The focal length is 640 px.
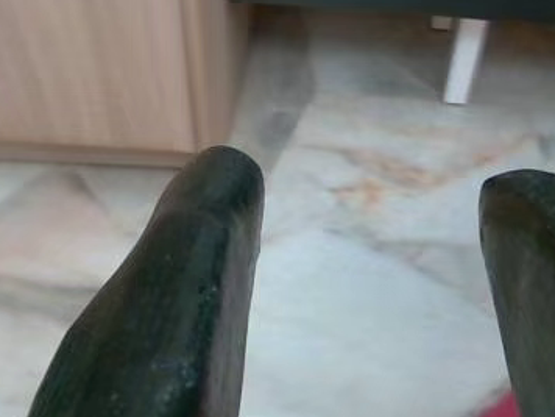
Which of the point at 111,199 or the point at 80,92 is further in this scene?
the point at 111,199

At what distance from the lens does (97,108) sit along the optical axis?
2.601ft

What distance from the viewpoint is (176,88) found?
2.483 feet

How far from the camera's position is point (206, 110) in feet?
2.579

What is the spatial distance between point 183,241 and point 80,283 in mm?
780

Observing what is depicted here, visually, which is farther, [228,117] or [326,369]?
[228,117]

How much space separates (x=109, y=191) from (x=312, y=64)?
435mm

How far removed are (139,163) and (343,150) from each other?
0.307 metres

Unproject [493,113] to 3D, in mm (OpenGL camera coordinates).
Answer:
(366, 160, -1045)

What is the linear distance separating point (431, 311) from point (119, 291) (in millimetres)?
759

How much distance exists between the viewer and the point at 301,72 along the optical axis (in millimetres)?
1113

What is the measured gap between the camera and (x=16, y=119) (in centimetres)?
81.8

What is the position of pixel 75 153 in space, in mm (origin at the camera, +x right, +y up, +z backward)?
(-268, 74, -867)

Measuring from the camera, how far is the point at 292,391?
0.718m

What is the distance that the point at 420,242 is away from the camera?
85.8 centimetres

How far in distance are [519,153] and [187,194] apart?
979 millimetres

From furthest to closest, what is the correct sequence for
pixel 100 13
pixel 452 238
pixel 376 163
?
pixel 376 163, pixel 452 238, pixel 100 13

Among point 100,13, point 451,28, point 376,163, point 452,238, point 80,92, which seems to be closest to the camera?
point 100,13

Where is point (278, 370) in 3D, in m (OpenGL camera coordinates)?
(0.002, -0.182, -0.735)

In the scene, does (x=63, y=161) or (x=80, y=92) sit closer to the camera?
(x=80, y=92)

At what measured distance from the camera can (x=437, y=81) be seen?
1102 mm

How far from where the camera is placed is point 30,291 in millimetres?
803

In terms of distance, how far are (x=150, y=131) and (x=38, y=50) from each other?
162 mm
